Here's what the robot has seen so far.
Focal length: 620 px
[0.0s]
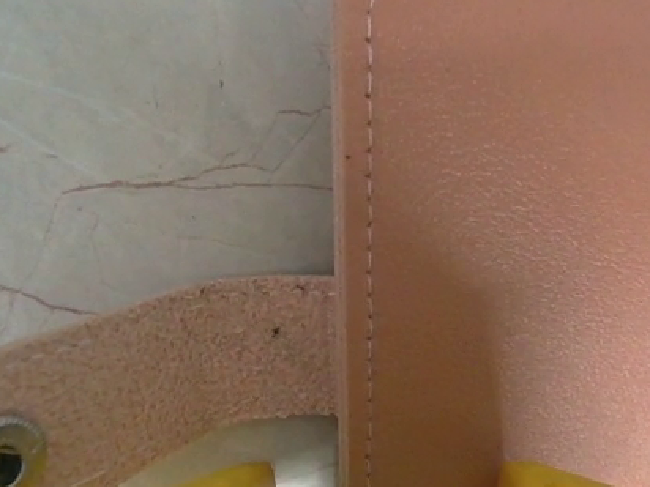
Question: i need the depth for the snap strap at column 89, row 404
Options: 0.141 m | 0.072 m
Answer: 0.072 m

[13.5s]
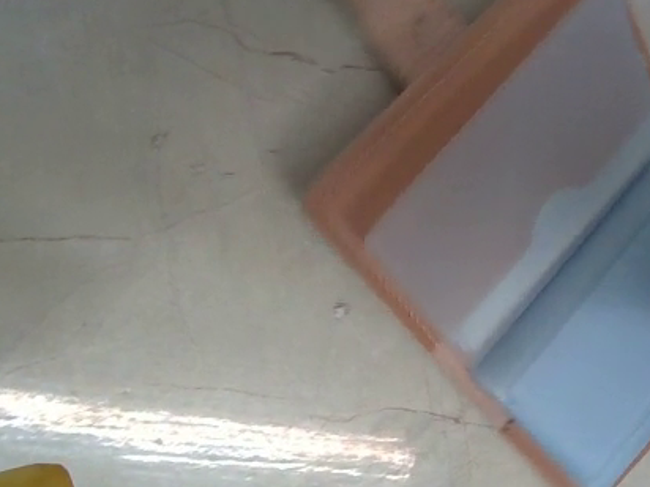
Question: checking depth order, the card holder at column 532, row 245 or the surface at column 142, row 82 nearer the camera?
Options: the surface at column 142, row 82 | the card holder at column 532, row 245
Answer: the surface at column 142, row 82

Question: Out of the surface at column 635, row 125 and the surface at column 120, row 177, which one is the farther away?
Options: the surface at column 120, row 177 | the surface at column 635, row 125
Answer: the surface at column 635, row 125

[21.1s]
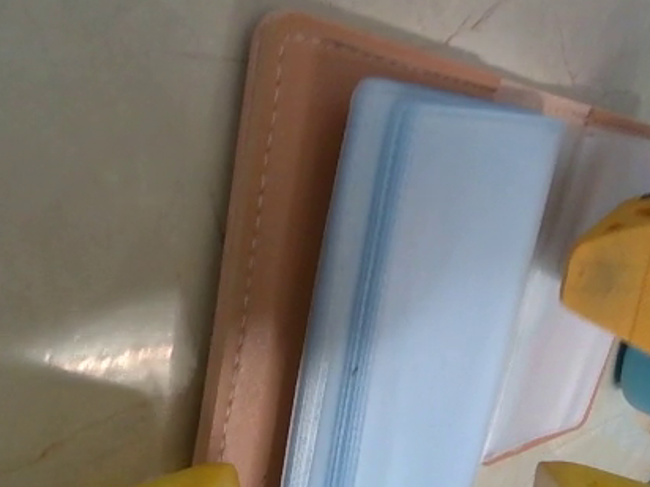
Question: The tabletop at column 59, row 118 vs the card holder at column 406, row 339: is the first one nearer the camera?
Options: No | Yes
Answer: Yes

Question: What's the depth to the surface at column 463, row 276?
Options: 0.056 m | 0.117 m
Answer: 0.117 m

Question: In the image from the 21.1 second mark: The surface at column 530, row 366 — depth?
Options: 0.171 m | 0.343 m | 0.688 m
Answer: 0.171 m

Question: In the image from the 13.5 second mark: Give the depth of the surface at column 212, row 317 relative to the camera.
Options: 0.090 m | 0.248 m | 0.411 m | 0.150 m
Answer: 0.150 m

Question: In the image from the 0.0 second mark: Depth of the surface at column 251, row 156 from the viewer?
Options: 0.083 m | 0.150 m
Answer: 0.083 m

